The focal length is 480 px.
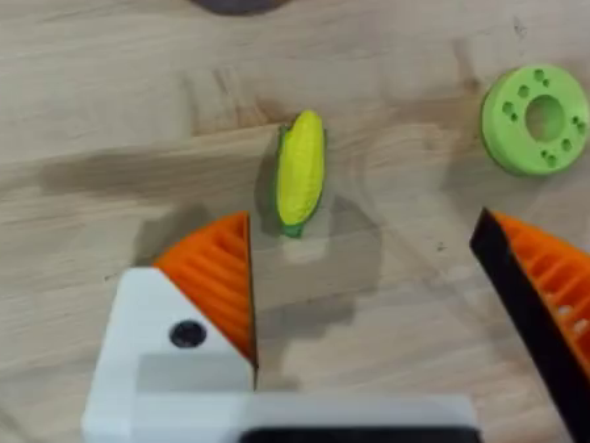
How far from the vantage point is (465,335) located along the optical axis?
16.22 inches

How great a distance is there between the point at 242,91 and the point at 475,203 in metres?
0.217

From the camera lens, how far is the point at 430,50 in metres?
0.425

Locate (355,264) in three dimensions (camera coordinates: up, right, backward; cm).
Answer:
(-3.5, 4.8, -38.9)

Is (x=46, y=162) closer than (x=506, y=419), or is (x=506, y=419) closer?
(x=46, y=162)

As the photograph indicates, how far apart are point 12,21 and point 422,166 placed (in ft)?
1.097

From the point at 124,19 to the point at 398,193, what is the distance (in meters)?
0.255

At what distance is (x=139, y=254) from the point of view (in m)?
0.342

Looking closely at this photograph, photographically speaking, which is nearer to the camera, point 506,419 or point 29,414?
point 29,414

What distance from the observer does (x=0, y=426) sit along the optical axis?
0.304 m

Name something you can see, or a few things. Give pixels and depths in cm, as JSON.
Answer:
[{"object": "vegetable", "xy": [300, 171], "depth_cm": 34.6}]

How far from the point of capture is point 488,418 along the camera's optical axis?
412 millimetres

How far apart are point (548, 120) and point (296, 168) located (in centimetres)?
23.2

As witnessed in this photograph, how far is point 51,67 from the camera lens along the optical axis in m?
0.334

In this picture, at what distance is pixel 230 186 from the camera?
0.365 m

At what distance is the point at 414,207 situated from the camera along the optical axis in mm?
407

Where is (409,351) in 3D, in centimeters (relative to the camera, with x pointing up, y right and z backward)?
(-10.5, 9.2, -39.5)
